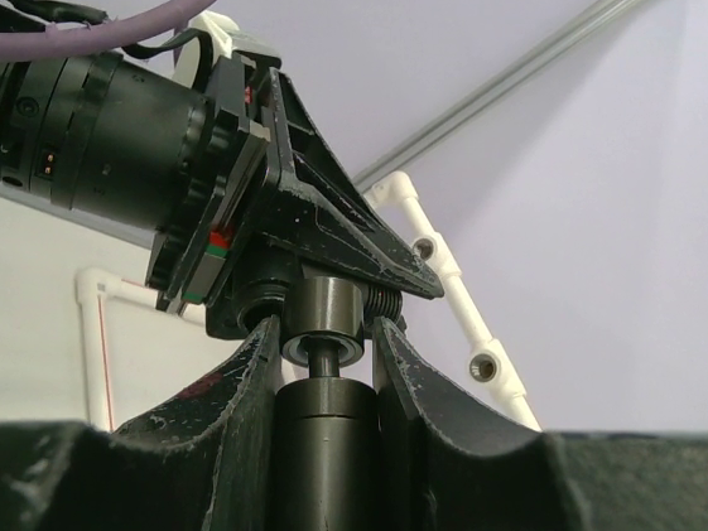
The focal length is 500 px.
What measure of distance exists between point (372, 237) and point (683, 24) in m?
0.798

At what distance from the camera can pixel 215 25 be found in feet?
0.728

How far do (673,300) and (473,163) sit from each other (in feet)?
1.184

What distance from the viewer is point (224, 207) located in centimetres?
15.5

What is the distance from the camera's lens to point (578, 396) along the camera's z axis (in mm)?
670

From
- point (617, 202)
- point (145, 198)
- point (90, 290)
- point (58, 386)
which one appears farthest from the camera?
point (617, 202)

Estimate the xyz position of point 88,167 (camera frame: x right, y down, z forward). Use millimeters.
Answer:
(-85, -32, 156)

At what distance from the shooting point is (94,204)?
167 mm

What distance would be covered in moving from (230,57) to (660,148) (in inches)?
27.31

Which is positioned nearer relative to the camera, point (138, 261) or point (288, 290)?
point (288, 290)

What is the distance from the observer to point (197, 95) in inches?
7.08

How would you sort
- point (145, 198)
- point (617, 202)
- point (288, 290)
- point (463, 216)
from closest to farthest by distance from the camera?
point (288, 290) < point (145, 198) < point (617, 202) < point (463, 216)

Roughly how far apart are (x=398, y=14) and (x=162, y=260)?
0.610 m

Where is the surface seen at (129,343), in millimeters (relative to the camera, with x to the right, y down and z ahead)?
(-292, 102, 635)

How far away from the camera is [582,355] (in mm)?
681

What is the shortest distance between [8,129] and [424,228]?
1.593 feet

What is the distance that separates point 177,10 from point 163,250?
0.249 feet

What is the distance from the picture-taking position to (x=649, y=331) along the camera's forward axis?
25.52 inches

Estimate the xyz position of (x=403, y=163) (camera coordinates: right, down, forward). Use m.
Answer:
(0.088, -0.184, 0.892)

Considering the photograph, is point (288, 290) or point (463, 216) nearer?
point (288, 290)

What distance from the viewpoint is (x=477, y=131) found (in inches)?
33.46

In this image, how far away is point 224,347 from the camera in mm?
794

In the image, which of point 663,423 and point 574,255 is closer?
point 663,423
